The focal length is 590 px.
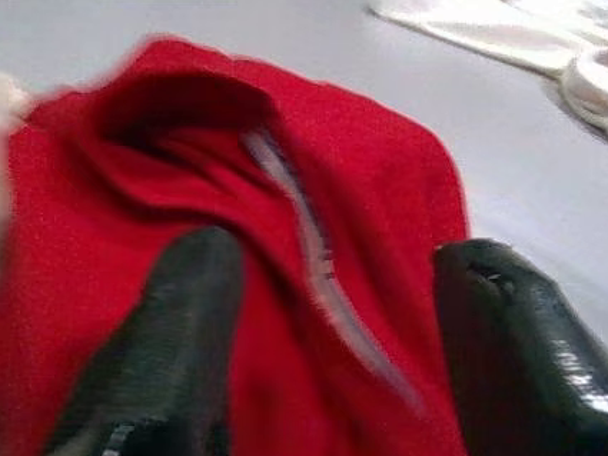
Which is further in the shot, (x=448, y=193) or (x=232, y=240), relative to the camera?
(x=448, y=193)

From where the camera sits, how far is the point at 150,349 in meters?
0.066

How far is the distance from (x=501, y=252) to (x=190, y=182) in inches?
4.43

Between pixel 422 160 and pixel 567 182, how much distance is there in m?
0.201

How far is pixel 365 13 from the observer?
591mm

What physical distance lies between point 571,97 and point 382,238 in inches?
14.26

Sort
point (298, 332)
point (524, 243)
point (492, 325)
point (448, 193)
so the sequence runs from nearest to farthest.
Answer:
point (492, 325), point (298, 332), point (448, 193), point (524, 243)

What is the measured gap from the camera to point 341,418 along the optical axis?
154 millimetres

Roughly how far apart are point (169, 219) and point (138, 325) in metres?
0.102

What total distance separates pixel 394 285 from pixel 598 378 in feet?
0.367

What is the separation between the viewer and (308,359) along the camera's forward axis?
0.528 ft

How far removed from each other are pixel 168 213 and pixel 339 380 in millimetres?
68

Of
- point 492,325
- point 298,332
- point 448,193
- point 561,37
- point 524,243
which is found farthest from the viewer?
point 561,37

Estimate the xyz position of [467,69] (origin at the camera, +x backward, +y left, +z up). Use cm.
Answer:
(-51.1, -14.4, 14.0)

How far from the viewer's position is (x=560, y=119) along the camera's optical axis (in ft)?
1.488

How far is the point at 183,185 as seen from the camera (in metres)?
0.177

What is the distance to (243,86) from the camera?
7.22 inches

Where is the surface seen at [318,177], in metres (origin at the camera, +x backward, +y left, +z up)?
(-0.187, -0.005, 0.016)

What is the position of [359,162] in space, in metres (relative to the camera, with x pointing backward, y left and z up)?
(-0.198, -0.019, 0.022)

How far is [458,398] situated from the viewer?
8.8 cm

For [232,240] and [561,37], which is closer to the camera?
[232,240]

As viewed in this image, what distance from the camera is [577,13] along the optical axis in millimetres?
591

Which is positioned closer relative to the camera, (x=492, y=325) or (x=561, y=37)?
(x=492, y=325)
